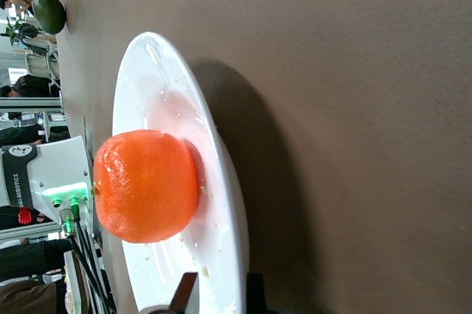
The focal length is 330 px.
Measure how far the orange at pixel (x=145, y=190) and the white plate at pixel (x=158, y=94) are from each other. Round it. Say it as you would aloud.

seven centimetres

Is the orange at pixel (x=145, y=190)'s width bigger than 10 centimetres? Answer yes or no.

no

Estimate the camera's range to the orange at pixel (x=145, y=190). Round it. Say it as you would aloud.

seventeen centimetres

